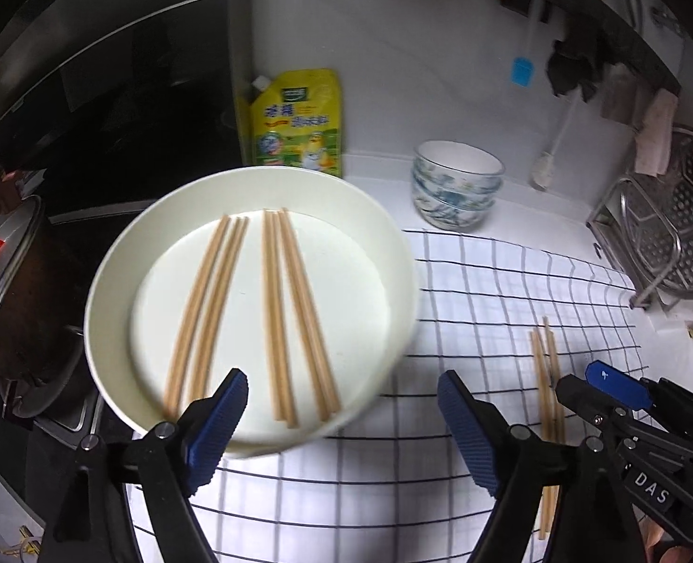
Along the camera's viewing axis, the yellow seasoning pouch at pixel <298, 122> is 35.7 cm out.
Going straight from the surface at <153, 445> to the white round dish at pixel <117, 273> covers 24.4 cm.
The vector from the yellow seasoning pouch at pixel <298, 122> to the checked cloth at pixel <484, 282> has a length of 32.6 cm.
The checked cloth at pixel <484, 282> is more remote from the camera than the white round dish at pixel <117, 273> by 10.2 cm.
The distance of the surface at <487, 309> from the surface at <156, 435> is about 32.4 cm.
The distance from the camera to the surface at <354, 330> is 25.0 cm.
